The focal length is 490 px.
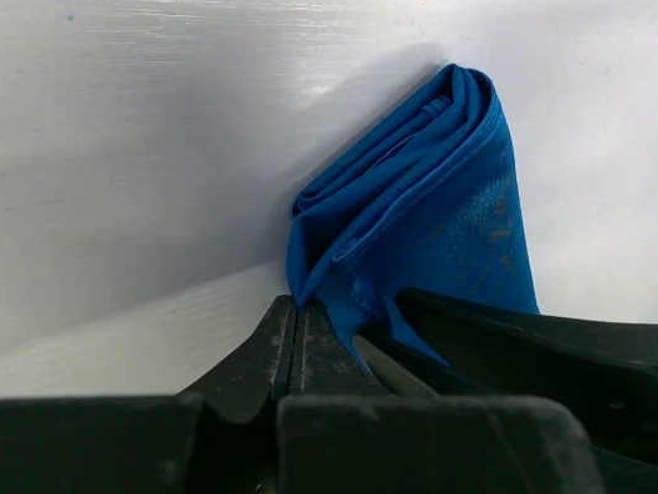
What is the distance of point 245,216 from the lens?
0.497 ft

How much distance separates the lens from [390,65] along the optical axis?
0.153m

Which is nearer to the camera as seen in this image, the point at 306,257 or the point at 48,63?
the point at 48,63

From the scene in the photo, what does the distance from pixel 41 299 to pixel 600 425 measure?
155mm

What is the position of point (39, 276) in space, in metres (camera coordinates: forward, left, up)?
(0.126, 0.076, -0.008)

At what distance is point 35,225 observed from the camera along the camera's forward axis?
0.391ft

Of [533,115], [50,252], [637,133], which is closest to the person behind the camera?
[50,252]

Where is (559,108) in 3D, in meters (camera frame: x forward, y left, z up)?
(0.210, -0.098, 0.059)

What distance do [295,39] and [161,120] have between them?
0.138 feet

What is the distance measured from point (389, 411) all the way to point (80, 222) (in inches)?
4.58

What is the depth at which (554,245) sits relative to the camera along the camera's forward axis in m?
0.269

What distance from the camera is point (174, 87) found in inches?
4.78

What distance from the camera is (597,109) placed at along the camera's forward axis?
0.744 ft

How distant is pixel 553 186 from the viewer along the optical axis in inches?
9.39

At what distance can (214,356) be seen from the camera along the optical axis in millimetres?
174

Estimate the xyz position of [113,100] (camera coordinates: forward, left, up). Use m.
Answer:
(0.115, 0.051, 0.035)

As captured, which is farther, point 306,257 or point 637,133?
point 637,133

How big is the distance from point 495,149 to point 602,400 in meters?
0.081

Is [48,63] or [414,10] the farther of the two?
[414,10]

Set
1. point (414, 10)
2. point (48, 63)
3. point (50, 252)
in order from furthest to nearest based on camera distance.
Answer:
point (414, 10), point (50, 252), point (48, 63)

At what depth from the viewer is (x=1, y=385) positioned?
135mm

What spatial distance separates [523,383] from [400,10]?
0.116 meters

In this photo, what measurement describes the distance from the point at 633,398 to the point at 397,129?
0.099m
